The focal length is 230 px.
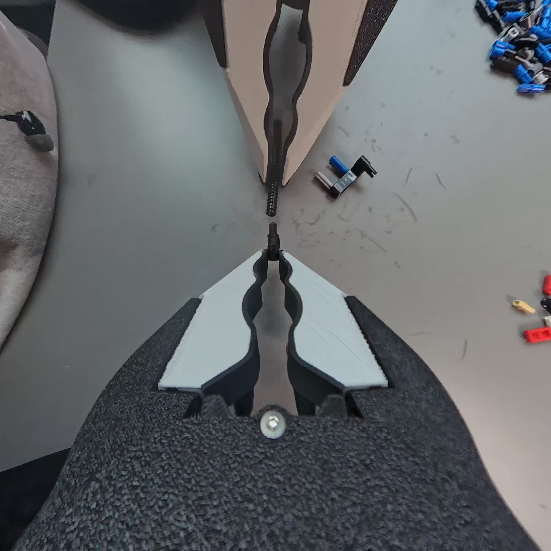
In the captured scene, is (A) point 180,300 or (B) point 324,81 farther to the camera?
(A) point 180,300

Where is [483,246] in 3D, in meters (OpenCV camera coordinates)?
(0.153, -0.021, 0.170)

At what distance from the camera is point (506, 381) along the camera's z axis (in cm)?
16.3

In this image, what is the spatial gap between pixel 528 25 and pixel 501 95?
2.18 inches

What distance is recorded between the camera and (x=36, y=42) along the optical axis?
177mm

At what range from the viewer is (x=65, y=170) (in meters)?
0.167

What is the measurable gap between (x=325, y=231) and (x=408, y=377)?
0.120 metres

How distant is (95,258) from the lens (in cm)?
16.3

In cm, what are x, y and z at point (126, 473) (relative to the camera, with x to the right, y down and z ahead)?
(-2.8, 3.8, 4.4)

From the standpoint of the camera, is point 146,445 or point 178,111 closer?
point 146,445

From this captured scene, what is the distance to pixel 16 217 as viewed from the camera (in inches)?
5.59

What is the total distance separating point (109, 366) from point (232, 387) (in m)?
0.137

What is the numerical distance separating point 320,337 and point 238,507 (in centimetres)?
4.7

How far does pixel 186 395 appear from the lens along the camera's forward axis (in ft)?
0.201

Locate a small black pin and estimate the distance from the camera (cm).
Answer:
[272,238], 14.8 cm

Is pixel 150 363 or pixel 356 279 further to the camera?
pixel 356 279

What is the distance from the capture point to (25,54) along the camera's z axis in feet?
0.514

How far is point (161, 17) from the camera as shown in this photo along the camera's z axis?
0.571 feet
